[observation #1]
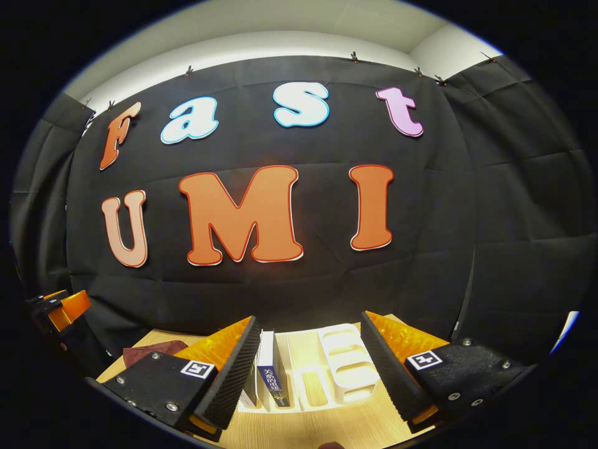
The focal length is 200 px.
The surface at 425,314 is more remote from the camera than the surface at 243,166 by 4 in.
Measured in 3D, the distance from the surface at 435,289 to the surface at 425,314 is 6 in.
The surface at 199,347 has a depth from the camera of 3 in.
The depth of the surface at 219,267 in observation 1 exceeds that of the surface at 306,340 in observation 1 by 7 in.
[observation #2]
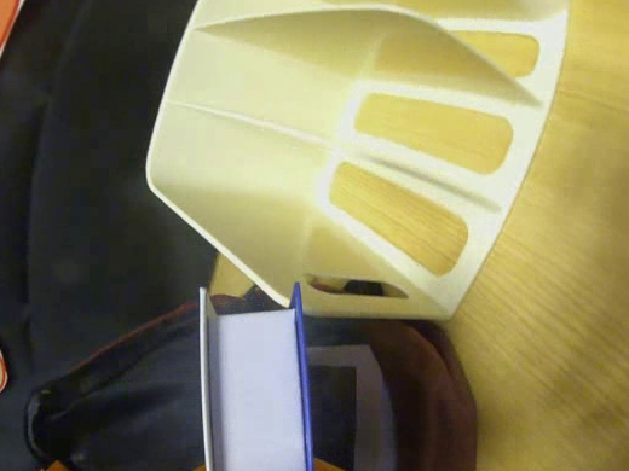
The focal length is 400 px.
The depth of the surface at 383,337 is 10 in.
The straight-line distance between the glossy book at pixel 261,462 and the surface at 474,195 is 9 in.
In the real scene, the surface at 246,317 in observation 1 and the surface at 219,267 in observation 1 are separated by 10 in, point to point.
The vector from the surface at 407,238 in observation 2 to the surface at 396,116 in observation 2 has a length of 5 in.
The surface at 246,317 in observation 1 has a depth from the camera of 26 in.
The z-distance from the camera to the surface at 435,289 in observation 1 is 29 in.
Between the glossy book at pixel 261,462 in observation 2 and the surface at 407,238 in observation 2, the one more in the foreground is the glossy book at pixel 261,462 in observation 2.
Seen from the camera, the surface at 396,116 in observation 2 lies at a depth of 13 in.
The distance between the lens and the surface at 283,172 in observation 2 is 15 in.
